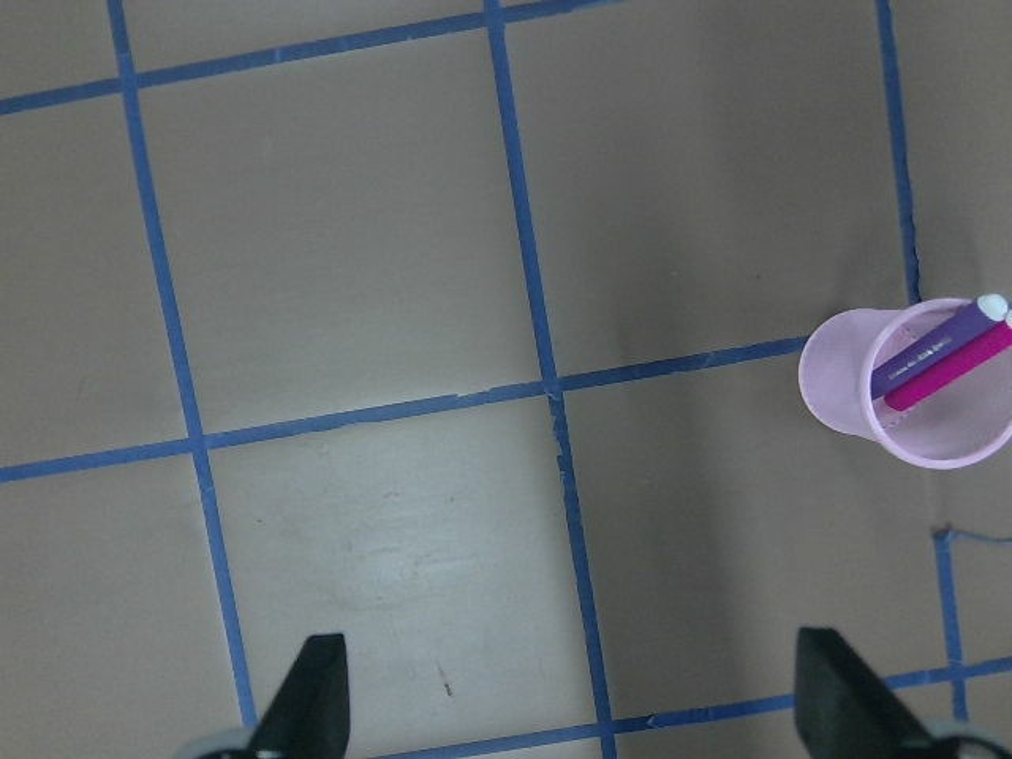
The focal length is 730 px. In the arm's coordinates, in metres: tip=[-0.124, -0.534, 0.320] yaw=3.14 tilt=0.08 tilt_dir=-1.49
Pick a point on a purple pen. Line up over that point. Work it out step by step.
Purple pen: pixel (989, 309)
Going straight down, the gripper lands at: (536, 452)
Offset right in the image ≈ 0.232 m
Offset up in the image ≈ 0.082 m
Image right, in the arm's axes = (cos(yaw), sin(yaw)) = (cos(3.14), sin(3.14)) = (-1.000, 0.002)
Image up, in the arm's axes = (-sin(yaw), cos(yaw)) = (-0.002, -1.000)
Move = offset right × image right + offset up × image up = 0.232 × (-1.000, 0.002) + 0.082 × (-0.002, -1.000) = (-0.232, -0.082) m
New position = tip + move = (-0.124, -0.534) + (-0.232, -0.082) = (-0.356, -0.616) m
Distance to move = √((-0.232)² + (-0.082)²) = 0.246 m
Already lined up (within 0.02 m)? 0.246 ≥ 0.02, so no
